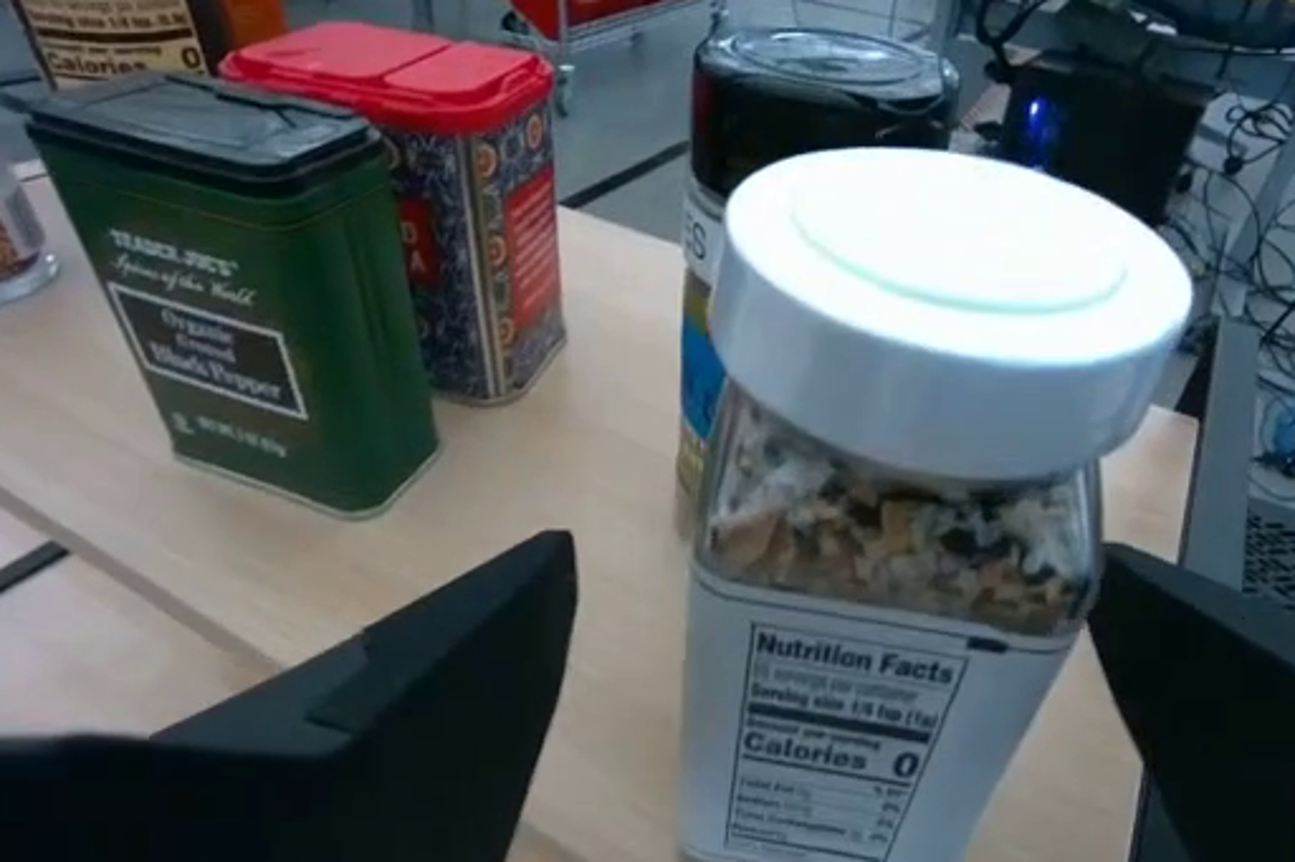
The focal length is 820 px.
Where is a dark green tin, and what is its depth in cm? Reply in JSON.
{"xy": [218, 178], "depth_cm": 14.0}
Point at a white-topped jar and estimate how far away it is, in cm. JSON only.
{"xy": [949, 302], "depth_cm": 6.8}
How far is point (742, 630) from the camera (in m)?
0.091
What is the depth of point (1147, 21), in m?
2.147
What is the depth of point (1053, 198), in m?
0.086
